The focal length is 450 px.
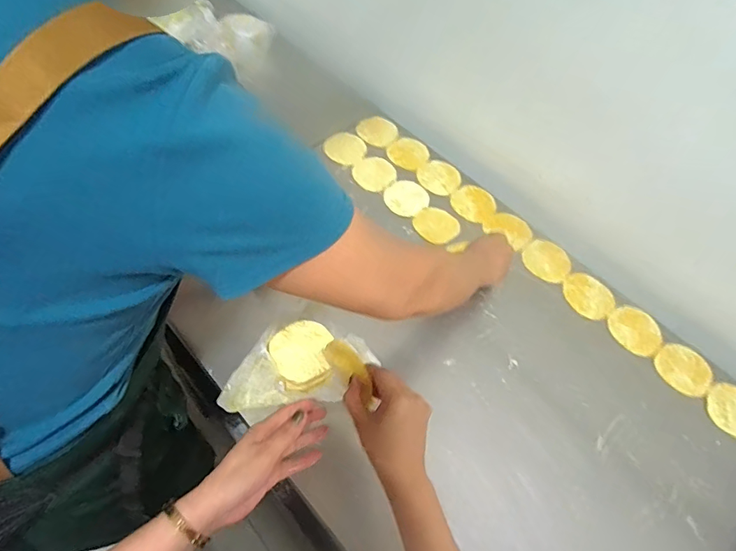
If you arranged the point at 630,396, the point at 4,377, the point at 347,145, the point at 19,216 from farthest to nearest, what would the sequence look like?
the point at 347,145 > the point at 630,396 > the point at 4,377 > the point at 19,216

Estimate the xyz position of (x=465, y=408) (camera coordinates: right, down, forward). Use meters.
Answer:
(0.134, 0.189, 0.642)

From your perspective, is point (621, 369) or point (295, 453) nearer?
point (295, 453)

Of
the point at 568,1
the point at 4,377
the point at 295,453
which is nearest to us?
the point at 4,377

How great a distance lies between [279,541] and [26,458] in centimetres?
107.1

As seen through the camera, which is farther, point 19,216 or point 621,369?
point 621,369

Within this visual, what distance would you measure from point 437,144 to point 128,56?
3.417 feet

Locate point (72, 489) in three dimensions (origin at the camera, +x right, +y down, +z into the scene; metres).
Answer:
(-0.277, 0.200, 0.388)

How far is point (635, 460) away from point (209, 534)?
571mm

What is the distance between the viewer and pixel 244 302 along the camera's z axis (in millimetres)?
673

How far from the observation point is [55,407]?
0.327 metres

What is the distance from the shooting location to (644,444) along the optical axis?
65.8 cm

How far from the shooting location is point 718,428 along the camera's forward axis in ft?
2.256

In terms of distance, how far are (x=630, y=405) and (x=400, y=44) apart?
89.5 centimetres

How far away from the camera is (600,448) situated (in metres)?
0.646

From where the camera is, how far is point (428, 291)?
46.3cm

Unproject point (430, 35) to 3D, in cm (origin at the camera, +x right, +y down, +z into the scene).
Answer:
(13.7, -55.4, 108.2)

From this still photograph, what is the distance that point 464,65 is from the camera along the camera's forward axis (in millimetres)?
1109

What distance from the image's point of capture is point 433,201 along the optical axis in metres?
0.853

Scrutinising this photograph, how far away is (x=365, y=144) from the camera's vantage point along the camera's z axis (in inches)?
35.46

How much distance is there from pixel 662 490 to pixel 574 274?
340 mm

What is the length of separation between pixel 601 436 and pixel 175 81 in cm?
68.2

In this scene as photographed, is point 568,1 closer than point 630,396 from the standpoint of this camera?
No
